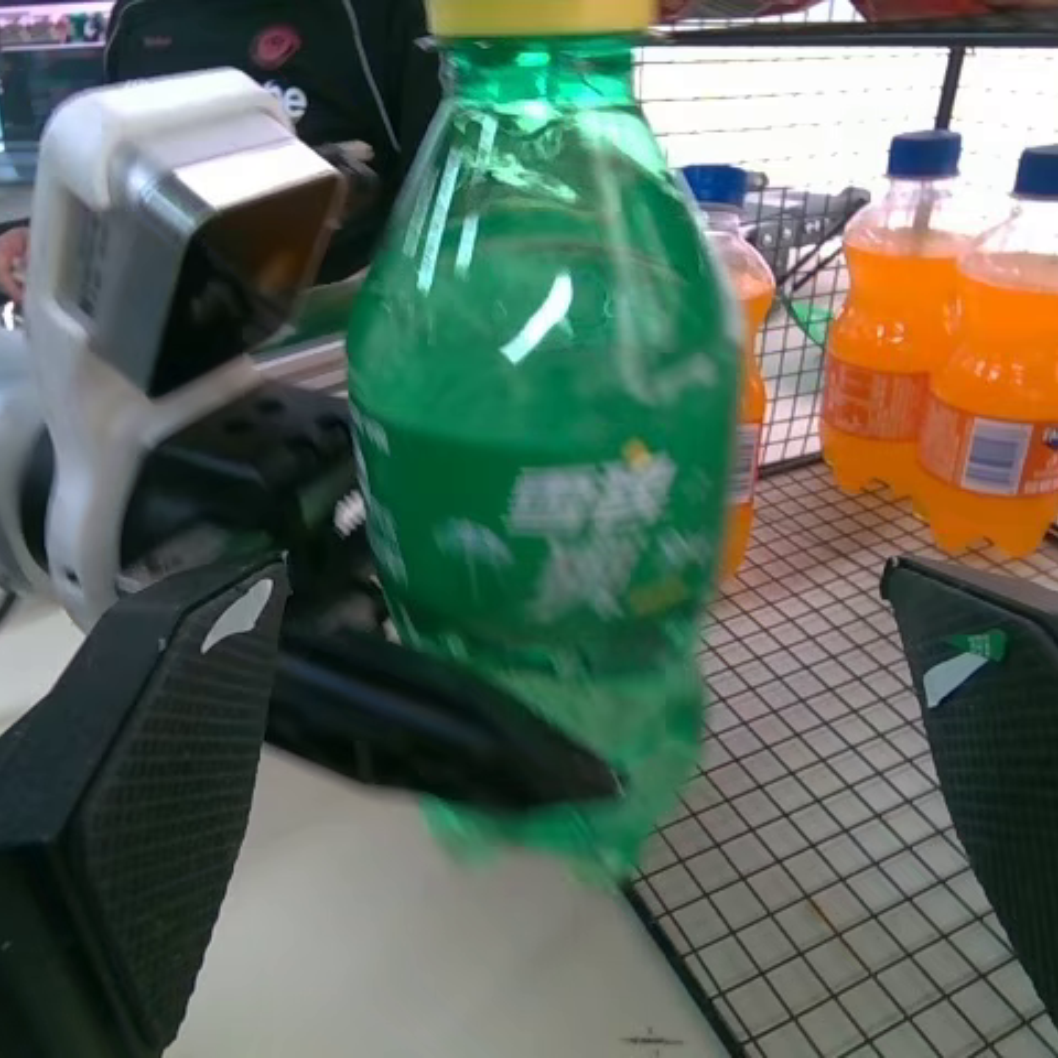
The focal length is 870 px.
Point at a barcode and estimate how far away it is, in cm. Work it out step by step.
Pixel: (997, 441)
Edges: (990, 493), (1003, 422)
Size in pixels = √((1003 - 990)² + (493 - 422)²) = 72 px
True size ≈ 3.0 cm
Depth = focal length · true size / size in pixels = 870 · 3.0 / 72 = 36.2 cm
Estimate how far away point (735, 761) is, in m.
0.287
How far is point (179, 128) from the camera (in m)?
0.133
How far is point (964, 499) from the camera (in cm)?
35.6
